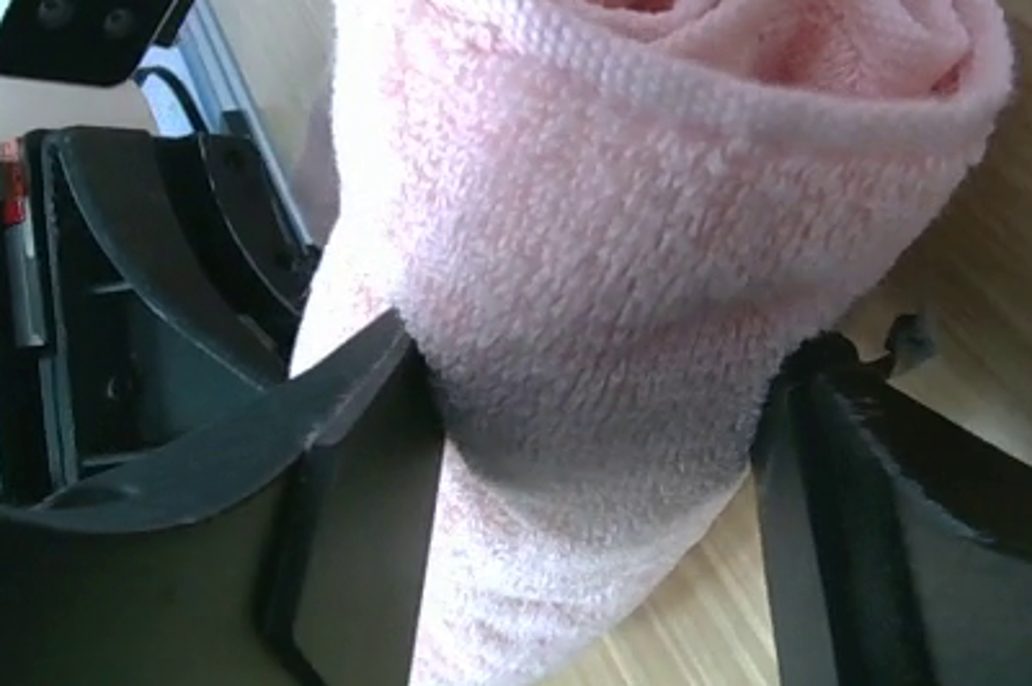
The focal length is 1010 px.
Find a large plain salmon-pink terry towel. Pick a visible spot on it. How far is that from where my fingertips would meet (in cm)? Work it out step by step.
Where the fingertips would meet: pixel (596, 324), depth ~ 14.9 cm
Large plain salmon-pink terry towel: pixel (672, 60), depth ~ 8.9 cm
Ahead = object depth - fingertip depth = 8.9 - 14.9 = -6.0 cm
Right of the fingertips ~ 0.8 cm
Down from the fingertips ~ -3.0 cm
Distance = sqrt(ahead**2 + right**2 + down**2) = sqrt((-6.0)**2 + 0.8**2 + (-3.0)**2) = 6.8 cm
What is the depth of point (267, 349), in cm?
22.8
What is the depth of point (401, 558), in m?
0.112
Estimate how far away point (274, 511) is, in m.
0.074
